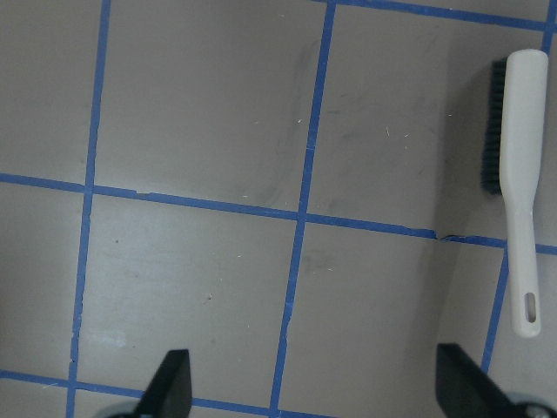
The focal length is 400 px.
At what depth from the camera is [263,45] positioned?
43.8 cm

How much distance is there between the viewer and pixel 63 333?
0.478 metres

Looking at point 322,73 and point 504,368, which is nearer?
point 322,73

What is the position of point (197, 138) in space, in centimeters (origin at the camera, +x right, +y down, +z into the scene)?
(-9.1, -8.1, 45.0)

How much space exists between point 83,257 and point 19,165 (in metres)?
0.125

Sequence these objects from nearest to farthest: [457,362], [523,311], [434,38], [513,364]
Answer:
1. [457,362]
2. [523,311]
3. [434,38]
4. [513,364]

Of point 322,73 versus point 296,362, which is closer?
point 322,73

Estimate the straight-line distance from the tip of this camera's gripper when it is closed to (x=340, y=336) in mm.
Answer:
328

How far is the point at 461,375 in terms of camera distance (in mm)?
125

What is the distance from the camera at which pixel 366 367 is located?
1.556ft

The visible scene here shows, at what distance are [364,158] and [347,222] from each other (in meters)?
0.073

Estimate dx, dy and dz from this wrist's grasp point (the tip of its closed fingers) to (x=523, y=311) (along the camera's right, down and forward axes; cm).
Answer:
(21.5, 3.6, 21.5)

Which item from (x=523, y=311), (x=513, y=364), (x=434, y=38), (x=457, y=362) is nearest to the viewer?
(x=457, y=362)

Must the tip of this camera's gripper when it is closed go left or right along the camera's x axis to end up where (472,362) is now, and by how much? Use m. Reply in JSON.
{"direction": "right", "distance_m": 0.050}

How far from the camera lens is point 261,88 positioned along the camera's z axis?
442 millimetres

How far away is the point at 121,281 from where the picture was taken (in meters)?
0.469

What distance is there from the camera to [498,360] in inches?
18.52

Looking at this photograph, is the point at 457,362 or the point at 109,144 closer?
the point at 457,362

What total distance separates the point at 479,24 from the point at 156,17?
0.348 metres

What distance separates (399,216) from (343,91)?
15.2cm

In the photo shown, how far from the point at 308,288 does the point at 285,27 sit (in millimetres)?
290

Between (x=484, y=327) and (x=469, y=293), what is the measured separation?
46 millimetres

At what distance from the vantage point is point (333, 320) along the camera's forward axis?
0.469 meters

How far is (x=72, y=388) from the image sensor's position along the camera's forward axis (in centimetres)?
48.5

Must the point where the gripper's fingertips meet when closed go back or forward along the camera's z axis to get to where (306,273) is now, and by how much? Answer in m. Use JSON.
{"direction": "forward", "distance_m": 0.303}

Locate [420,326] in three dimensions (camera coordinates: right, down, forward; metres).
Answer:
(0.164, 0.135, 0.468)

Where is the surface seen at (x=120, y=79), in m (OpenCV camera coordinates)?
(-0.175, -0.144, 0.445)
